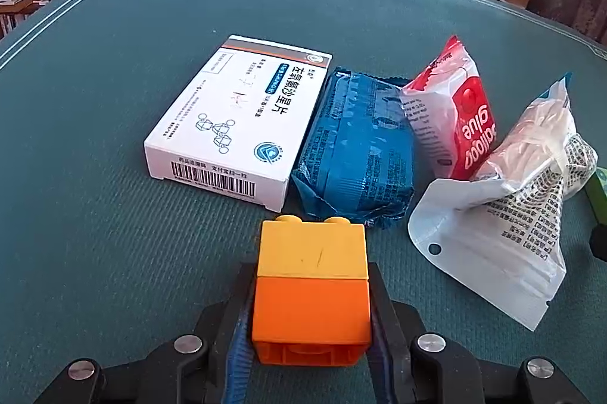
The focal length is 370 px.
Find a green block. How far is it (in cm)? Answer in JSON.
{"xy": [606, 191], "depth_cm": 17.2}
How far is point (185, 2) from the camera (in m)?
0.28
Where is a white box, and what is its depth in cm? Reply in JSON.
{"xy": [232, 132], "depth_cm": 15.0}
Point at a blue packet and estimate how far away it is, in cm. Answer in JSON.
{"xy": [355, 166], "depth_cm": 14.4}
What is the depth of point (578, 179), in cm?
15.1
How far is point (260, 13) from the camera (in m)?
0.27
